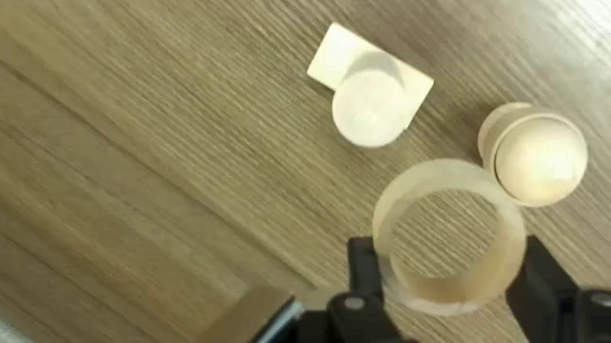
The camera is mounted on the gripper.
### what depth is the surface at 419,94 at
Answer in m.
approx. 0.305 m

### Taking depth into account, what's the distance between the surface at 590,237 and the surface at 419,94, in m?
approx. 0.143 m

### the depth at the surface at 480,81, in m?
approx. 0.328 m

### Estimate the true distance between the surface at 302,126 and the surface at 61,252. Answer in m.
approx. 0.185 m

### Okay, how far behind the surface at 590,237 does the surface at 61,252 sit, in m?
approx. 0.058 m

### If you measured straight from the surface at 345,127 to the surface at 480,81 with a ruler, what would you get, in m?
approx. 0.125 m

